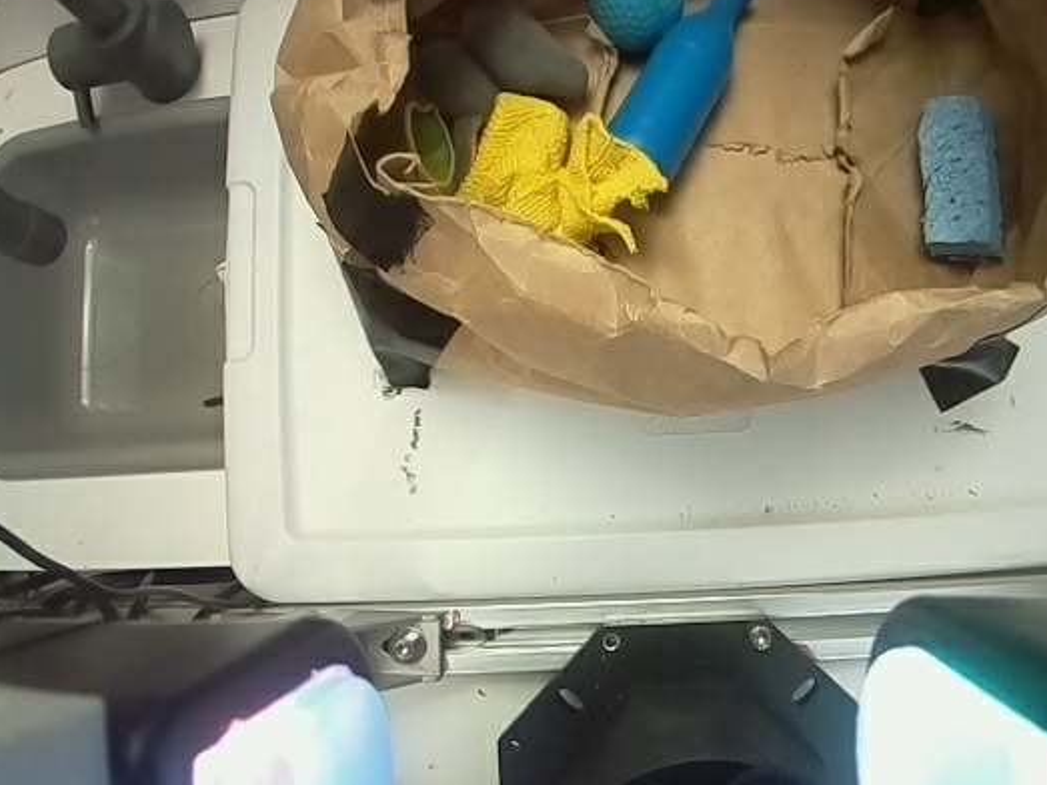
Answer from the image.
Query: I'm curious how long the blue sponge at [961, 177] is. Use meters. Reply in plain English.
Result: The actual length of the blue sponge at [961, 177] is close to 0.068 meters.
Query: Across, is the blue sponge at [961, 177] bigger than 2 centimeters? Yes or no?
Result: yes
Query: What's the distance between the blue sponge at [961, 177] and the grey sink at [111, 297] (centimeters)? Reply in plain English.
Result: The blue sponge at [961, 177] and the grey sink at [111, 297] sit about 45.4 centimeters from each other.
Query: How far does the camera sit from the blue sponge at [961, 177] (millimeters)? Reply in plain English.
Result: The depth of the blue sponge at [961, 177] is 257 millimeters.
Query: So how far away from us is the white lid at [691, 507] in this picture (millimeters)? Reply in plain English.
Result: In this image, the depth of the white lid at [691, 507] is roughly 277 millimeters.
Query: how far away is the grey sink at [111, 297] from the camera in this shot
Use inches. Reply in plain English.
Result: Measured from the camera, the grey sink at [111, 297] is 14.8 inches away.
